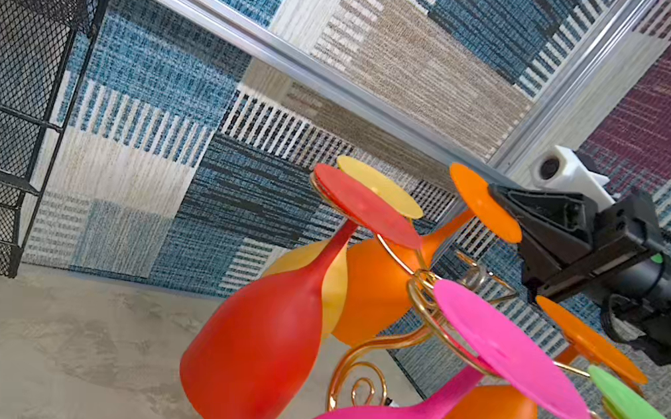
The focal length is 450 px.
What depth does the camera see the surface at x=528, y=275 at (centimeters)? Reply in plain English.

The surface at x=528, y=275 appears at a camera distance of 45.6 cm.

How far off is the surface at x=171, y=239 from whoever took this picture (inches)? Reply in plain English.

Seen from the camera, the surface at x=171, y=239 lies at a depth of 26.5 in.

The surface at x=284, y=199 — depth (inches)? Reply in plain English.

In this image, the depth of the surface at x=284, y=199 is roughly 30.1 in.

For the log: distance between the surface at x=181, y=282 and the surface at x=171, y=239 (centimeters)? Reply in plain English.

The straight-line distance between the surface at x=181, y=282 and the surface at x=171, y=239 is 9.2 cm.

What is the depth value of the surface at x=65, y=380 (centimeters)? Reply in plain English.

The distance from the camera to the surface at x=65, y=380 is 42.3 cm.

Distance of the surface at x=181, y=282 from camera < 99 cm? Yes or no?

Yes.

